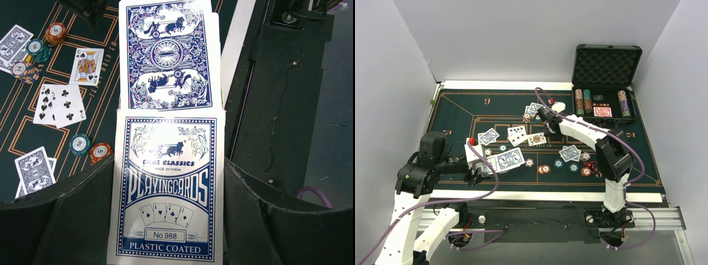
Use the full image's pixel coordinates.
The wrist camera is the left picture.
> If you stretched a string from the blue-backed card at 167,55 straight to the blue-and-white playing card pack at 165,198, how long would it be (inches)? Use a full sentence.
As the crow flies, the blue-backed card at 167,55 to the blue-and-white playing card pack at 165,198 is 3.6 inches.
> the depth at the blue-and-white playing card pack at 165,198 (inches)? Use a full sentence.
In this image, the depth of the blue-and-white playing card pack at 165,198 is roughly 4.8 inches.
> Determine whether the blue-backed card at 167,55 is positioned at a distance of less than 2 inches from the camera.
nope
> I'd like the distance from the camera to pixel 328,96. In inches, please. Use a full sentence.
Relative to the camera, pixel 328,96 sits at a depth of 16.4 inches.
